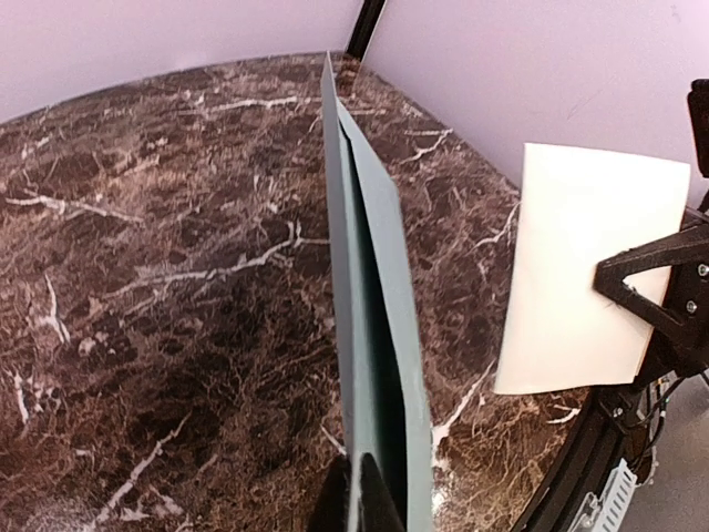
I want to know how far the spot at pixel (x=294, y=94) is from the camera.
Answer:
Somewhere near 53.4 centimeters.
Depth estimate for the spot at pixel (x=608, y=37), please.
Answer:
The spot at pixel (x=608, y=37) sits about 40.6 centimeters away.
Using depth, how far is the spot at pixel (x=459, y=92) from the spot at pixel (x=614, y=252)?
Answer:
Just about 59.8 centimeters.
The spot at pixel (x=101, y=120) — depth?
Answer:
About 38.8 centimeters from the camera.
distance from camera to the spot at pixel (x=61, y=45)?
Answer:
I'd say 35.3 centimeters.
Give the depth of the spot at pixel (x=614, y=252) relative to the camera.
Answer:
That's 15.3 centimeters.
